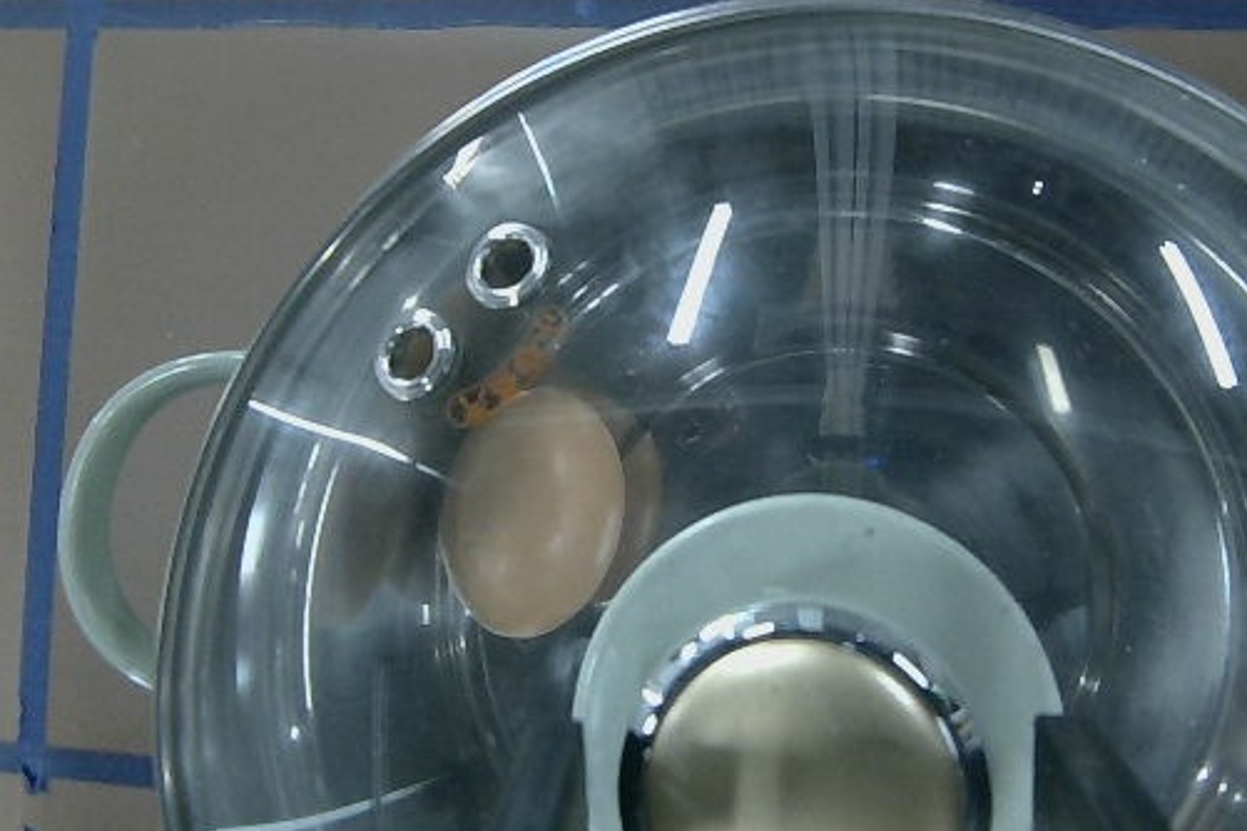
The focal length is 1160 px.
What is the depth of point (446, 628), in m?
0.257
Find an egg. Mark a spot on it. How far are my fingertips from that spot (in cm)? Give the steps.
Where the fingertips would meet: at (804, 775), depth: about 16.0 cm
Egg: at (533, 508), depth: about 26.5 cm
Ahead = object depth - fingertip depth = 26.5 - 16.0 = 10.5 cm
Right of the fingertips: about -5.4 cm
Down from the fingertips: about -2.3 cm
Distance = sqrt(ahead^2 + right^2 + down^2) = sqrt(10.5^2 + (-5.4)^2 + (-2.3)^2) = 12.0 cm
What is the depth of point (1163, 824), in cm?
12.4
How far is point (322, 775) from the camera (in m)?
0.226
